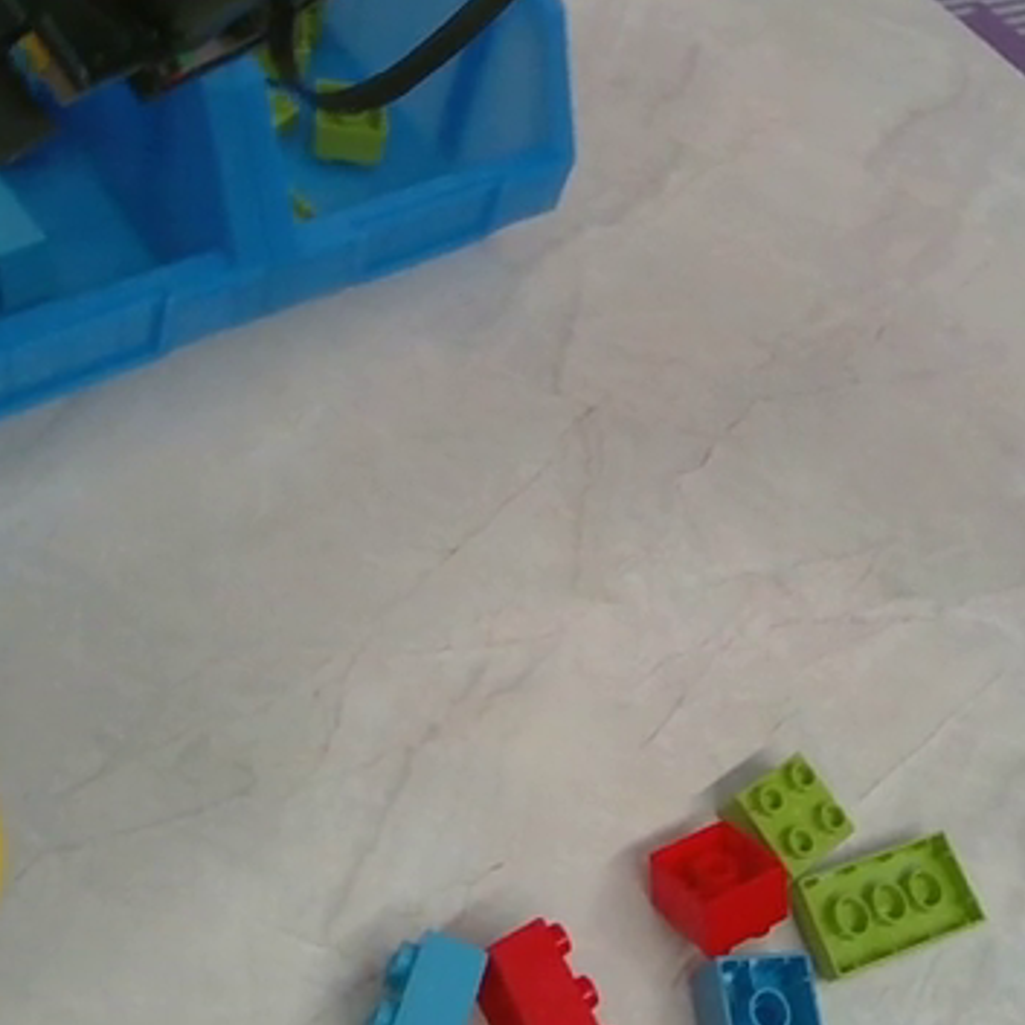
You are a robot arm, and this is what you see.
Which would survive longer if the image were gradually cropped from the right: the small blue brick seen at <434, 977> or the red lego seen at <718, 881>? the small blue brick
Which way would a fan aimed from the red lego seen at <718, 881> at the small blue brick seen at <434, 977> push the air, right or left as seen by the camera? left
